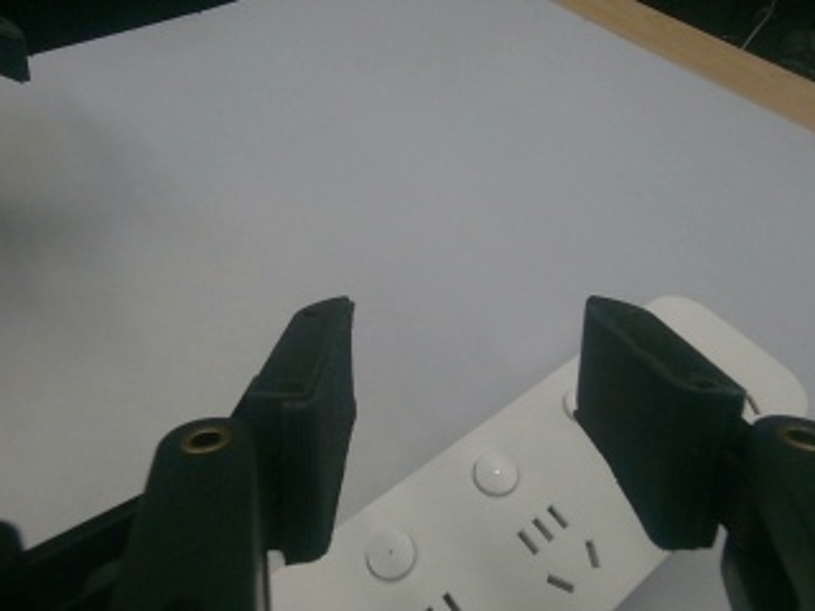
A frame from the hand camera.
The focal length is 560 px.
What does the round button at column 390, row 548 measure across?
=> 0.5 inches
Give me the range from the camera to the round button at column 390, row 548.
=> 6.5 inches
